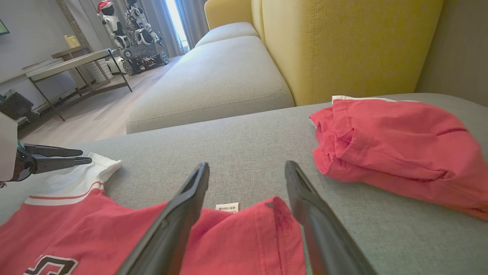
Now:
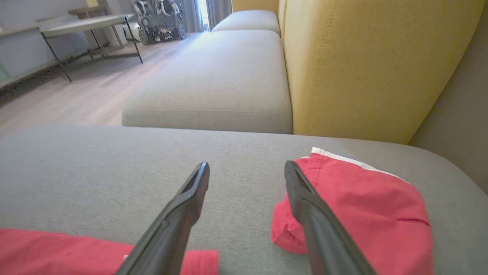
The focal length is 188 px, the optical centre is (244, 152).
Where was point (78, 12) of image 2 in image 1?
[62, 54]
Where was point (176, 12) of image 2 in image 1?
[155, 40]
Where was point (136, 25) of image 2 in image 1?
[119, 58]
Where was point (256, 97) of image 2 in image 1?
[256, 85]
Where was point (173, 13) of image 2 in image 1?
[153, 41]
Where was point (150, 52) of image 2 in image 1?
[137, 81]
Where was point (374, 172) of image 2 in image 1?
[399, 102]
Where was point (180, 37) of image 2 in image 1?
[164, 62]
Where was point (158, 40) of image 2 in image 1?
[142, 69]
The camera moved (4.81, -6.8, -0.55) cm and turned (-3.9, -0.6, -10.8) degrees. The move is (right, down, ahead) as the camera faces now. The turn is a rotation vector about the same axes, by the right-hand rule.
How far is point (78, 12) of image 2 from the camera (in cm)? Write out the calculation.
In image 1: (62, 54)
Lens distortion: too large to triangulate
Depth ≈ 207.3 cm
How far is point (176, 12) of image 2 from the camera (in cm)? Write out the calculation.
In image 1: (155, 40)
Lens distortion: small
With the camera's turn undone = (155, 40) rotated by (3.9, 0.6, 10.8) degrees = (178, 7)
Parallax in y = 7 − 12 = -5 px, too small to triangulate
Depth ≈ 273.3 cm
